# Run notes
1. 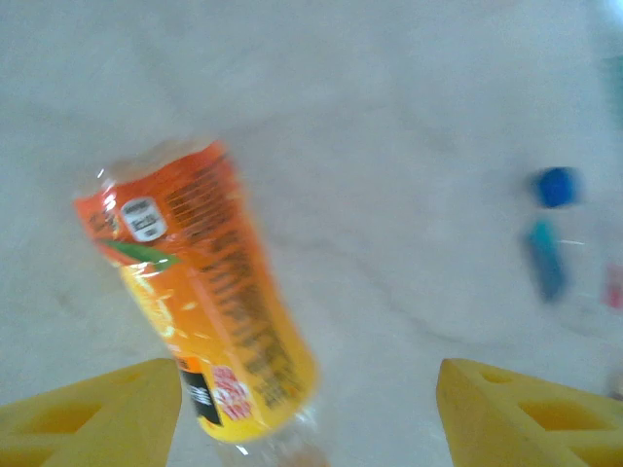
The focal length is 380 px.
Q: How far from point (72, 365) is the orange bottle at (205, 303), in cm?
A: 8.6
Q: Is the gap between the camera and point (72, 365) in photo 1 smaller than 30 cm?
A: yes
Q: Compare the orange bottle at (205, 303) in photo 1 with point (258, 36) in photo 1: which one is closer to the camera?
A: orange bottle at (205, 303) in photo 1
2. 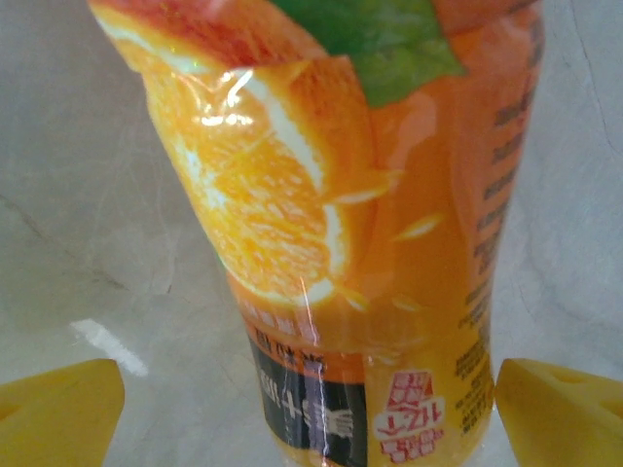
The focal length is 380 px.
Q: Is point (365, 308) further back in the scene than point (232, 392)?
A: no
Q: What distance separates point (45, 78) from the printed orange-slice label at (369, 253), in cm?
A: 7.1
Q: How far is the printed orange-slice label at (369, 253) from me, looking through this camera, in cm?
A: 6.1
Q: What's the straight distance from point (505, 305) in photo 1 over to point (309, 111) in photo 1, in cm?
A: 25.4
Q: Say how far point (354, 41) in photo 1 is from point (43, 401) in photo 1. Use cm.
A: 23.4
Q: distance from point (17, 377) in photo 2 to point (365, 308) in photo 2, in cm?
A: 9.7
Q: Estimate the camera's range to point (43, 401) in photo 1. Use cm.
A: 6.9
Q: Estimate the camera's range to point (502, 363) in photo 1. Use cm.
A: 35.2
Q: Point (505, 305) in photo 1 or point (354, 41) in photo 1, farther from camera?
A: point (505, 305) in photo 1
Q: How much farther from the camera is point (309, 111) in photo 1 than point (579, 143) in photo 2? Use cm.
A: 7.2
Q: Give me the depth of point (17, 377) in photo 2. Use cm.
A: 10.0
